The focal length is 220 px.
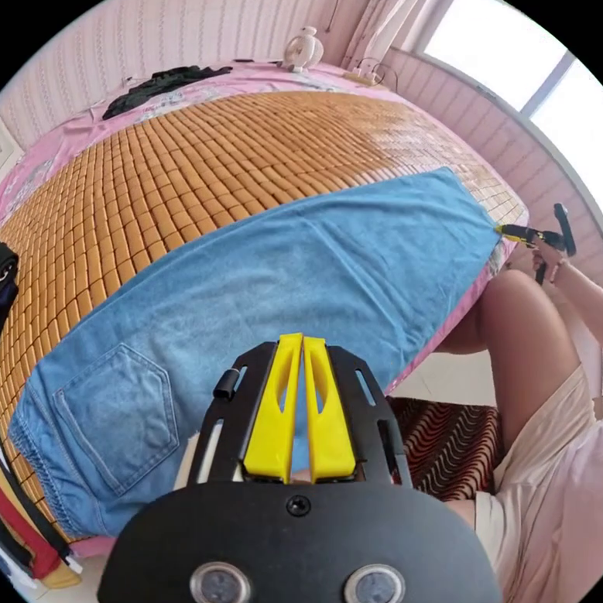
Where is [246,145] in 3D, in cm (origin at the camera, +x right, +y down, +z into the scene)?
(-11.5, -33.4, 39.7)

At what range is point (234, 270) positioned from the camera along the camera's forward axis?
0.255 meters

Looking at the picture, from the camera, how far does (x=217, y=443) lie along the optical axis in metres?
0.059

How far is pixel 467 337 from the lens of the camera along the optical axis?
44.7 centimetres

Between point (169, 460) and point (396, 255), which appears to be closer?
point (169, 460)

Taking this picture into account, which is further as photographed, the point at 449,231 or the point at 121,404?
the point at 449,231

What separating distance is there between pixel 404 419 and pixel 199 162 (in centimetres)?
70.4

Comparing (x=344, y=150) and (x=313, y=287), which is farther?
(x=344, y=150)

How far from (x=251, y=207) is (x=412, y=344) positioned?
29.4 centimetres

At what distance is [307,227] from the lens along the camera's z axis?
0.304 m

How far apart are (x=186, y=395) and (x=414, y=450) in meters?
0.426

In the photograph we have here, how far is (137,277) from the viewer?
229mm

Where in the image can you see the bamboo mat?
(165, 165)

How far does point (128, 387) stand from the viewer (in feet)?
0.564

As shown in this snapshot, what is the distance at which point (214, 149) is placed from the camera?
0.376 metres

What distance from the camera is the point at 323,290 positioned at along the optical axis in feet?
0.864

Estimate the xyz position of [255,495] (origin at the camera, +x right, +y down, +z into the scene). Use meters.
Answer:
(-0.012, 0.049, 0.041)

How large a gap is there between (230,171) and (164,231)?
0.550 ft
